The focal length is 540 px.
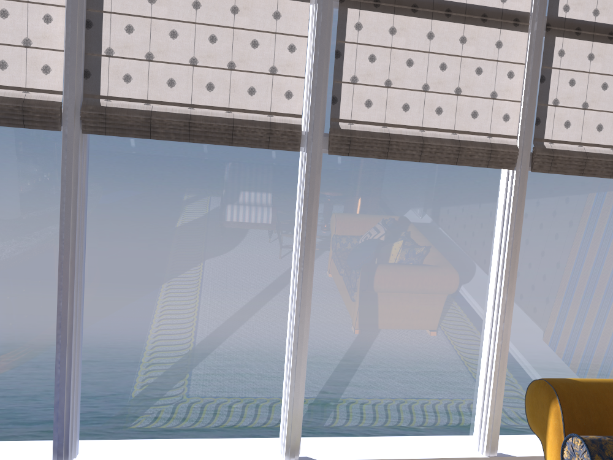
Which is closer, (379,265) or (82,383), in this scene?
(82,383)

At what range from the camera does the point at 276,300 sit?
25.2 meters

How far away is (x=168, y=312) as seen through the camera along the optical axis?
23823 millimetres

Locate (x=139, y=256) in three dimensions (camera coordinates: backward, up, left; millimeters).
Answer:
(-23933, -1141, 7299)

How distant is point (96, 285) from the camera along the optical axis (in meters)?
23.0

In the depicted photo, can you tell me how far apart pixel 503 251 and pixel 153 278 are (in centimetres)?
2162

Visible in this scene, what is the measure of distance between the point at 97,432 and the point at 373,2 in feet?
77.6

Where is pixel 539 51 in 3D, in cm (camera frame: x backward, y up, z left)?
(-377, 125, -163)

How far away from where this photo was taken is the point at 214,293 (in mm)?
24444

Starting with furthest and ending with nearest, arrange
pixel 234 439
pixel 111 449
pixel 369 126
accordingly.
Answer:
pixel 234 439
pixel 111 449
pixel 369 126

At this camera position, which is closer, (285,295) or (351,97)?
(351,97)

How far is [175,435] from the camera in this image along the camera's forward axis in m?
23.8

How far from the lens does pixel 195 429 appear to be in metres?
24.0

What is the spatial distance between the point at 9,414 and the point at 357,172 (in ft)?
60.4

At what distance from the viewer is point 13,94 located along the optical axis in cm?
329

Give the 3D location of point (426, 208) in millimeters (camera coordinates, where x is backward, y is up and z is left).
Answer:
(-26992, 1054, -6006)

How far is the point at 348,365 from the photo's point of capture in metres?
25.4

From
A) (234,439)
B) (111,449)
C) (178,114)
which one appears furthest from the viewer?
(234,439)

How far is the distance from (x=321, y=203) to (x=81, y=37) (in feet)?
76.3

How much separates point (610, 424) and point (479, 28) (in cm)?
263

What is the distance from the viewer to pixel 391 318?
85.2 ft

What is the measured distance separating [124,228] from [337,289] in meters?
10.0

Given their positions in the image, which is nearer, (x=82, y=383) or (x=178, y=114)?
(x=178, y=114)
